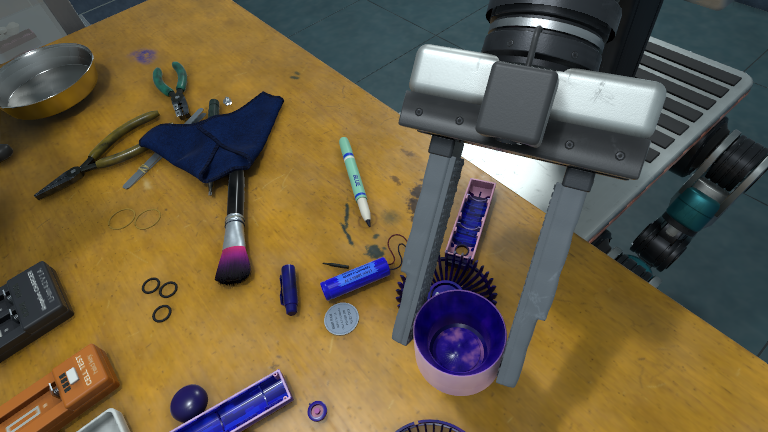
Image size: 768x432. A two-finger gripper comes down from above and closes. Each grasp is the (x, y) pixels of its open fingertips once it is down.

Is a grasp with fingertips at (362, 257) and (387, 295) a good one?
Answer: Yes

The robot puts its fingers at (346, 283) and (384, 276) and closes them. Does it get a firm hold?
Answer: No

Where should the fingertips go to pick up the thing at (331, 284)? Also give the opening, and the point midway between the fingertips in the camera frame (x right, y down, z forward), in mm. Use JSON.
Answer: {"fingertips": [[350, 267], [364, 299]], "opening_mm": 38, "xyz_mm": [-25, 63, 438]}

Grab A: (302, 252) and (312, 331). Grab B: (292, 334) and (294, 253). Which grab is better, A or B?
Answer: B

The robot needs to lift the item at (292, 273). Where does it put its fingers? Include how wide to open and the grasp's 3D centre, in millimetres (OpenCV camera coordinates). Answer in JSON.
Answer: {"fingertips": [[274, 296], [309, 288]], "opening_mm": 34, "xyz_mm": [-88, 72, 441]}

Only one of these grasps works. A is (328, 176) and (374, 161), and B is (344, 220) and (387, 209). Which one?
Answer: A

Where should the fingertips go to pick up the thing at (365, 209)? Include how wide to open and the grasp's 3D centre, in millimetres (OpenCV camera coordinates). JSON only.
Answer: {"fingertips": [[341, 186], [370, 178]], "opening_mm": 34, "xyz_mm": [-31, -38, 520]}

